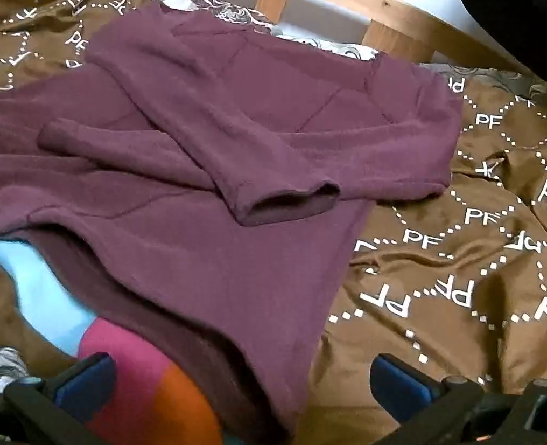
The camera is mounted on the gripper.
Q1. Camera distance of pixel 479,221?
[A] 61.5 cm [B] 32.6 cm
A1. [B]

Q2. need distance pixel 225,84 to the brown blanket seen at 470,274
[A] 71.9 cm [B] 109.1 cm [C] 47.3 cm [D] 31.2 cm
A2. [D]

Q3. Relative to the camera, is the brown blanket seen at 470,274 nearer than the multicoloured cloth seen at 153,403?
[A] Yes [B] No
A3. [B]

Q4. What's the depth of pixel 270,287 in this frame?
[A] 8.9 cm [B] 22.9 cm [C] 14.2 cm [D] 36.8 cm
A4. [B]

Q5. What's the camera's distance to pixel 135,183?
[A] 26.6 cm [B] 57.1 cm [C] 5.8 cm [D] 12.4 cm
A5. [A]

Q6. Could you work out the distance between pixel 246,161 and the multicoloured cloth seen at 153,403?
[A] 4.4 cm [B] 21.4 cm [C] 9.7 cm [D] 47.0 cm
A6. [B]

